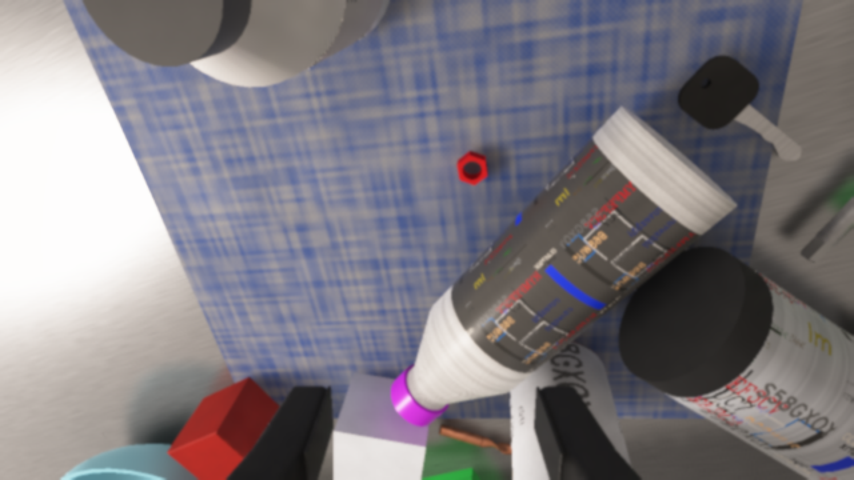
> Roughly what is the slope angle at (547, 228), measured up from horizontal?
55 deg
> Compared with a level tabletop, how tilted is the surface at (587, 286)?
1 deg
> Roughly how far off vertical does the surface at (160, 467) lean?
13 deg
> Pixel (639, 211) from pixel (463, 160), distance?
3 inches
